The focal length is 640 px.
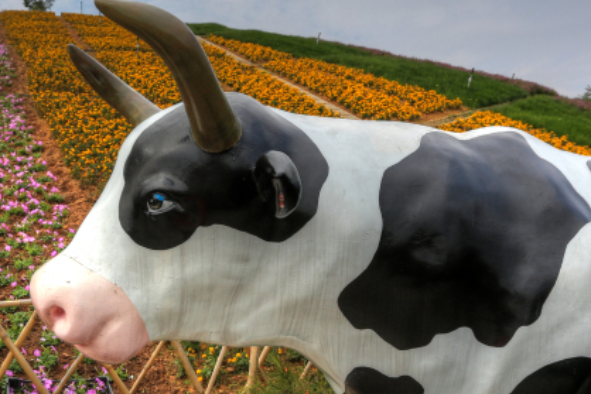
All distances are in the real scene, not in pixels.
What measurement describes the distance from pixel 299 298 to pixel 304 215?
21cm

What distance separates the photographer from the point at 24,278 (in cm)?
618

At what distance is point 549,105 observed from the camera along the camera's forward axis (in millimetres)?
22158

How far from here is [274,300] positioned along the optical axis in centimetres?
155

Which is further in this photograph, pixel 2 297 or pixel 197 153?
pixel 2 297

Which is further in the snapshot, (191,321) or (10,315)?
(10,315)

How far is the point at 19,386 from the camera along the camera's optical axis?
13.3 ft

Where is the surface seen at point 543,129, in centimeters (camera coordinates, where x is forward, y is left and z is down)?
(1517, -526, -137)

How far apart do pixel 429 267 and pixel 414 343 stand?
204mm

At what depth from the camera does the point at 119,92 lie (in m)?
1.62

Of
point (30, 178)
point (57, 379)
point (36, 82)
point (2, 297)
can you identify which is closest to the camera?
point (57, 379)

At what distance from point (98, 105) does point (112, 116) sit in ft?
3.91

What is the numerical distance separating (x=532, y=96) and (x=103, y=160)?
18531 mm

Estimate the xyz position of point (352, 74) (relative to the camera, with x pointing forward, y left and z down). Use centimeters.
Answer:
(2233, -172, -394)

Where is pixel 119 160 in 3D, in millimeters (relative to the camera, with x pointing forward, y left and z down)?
(1500, 421, -85)

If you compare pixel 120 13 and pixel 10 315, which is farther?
pixel 10 315

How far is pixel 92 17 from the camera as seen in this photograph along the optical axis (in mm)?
35622

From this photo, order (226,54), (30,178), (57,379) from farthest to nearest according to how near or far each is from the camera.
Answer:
(226,54)
(30,178)
(57,379)

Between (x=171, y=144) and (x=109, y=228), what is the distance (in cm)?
24

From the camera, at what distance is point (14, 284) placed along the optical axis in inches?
239

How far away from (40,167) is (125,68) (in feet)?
29.9

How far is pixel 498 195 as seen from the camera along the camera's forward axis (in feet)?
5.52

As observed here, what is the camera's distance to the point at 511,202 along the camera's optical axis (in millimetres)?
1688
